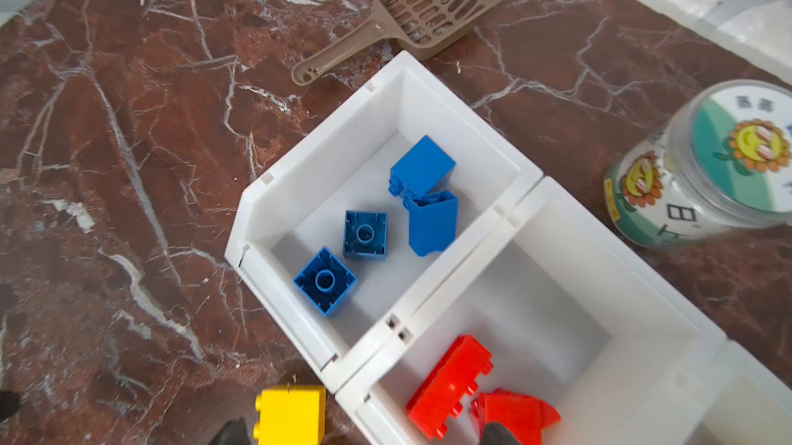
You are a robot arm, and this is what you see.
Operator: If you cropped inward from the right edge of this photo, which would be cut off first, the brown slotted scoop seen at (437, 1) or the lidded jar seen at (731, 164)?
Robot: The lidded jar
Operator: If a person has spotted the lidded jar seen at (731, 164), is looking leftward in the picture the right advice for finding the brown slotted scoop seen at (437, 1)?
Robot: Yes
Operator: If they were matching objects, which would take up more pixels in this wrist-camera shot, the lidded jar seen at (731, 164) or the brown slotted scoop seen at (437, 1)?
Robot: The lidded jar
